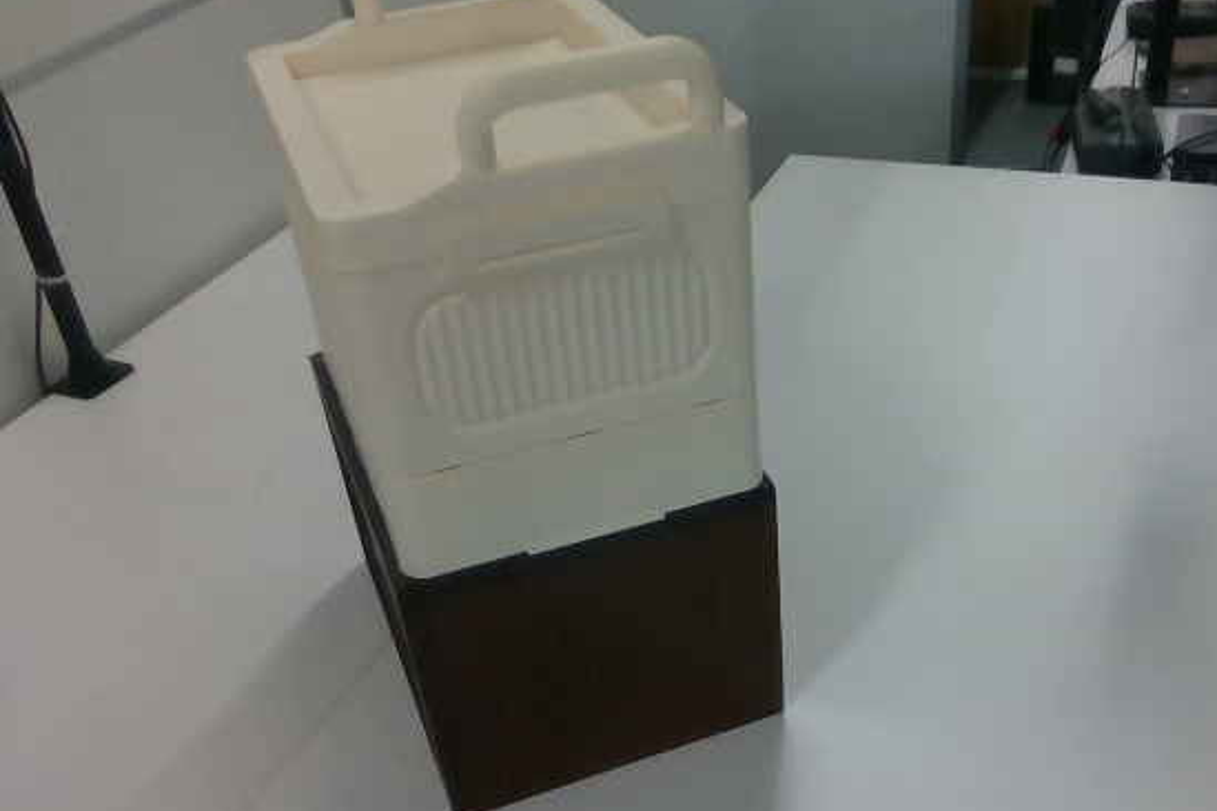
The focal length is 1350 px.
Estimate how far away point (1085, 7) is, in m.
0.971
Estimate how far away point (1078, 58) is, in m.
1.011
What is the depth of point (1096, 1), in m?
1.006
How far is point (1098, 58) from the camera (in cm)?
109.4
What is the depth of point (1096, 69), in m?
1.099
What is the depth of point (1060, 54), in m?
0.995
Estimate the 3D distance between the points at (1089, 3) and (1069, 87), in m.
0.066
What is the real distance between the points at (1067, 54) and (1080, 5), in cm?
3.5
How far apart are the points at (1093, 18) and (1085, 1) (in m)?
0.035
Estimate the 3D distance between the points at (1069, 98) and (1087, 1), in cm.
7.6
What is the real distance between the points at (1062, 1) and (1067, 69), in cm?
5.7
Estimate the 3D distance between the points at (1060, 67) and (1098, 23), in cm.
4.0
